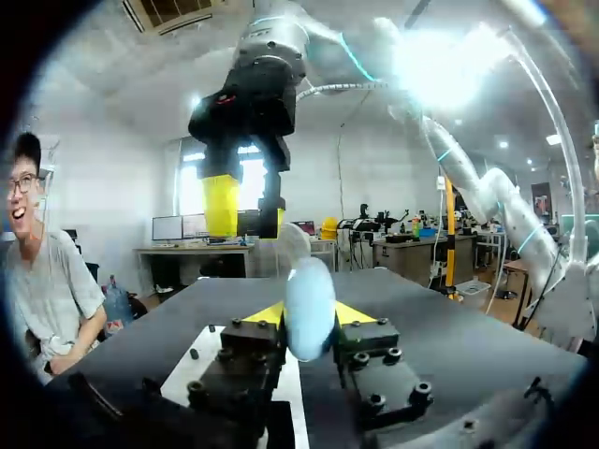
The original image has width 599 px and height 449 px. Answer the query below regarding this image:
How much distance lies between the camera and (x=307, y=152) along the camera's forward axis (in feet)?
9.180

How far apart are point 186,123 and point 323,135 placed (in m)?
2.142

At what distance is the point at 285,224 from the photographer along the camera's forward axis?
130.7 centimetres

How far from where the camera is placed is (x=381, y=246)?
5.540ft

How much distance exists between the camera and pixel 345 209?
2.811 metres

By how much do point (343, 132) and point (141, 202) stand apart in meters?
3.236

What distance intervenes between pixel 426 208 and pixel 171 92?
4088 mm

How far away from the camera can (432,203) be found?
280.5 cm

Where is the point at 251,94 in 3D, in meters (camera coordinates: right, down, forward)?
(-0.052, -0.122, 0.143)

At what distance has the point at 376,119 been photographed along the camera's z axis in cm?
278.2

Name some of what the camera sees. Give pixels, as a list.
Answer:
- case [309,303]

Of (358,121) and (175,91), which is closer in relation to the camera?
(175,91)

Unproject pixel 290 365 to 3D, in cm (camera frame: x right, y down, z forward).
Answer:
(-2.2, 16.7, 19.9)

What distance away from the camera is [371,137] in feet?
9.143

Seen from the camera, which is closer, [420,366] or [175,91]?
[420,366]

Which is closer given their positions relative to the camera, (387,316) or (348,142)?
(387,316)

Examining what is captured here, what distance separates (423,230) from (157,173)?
3.774m

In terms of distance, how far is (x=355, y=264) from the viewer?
2504 mm
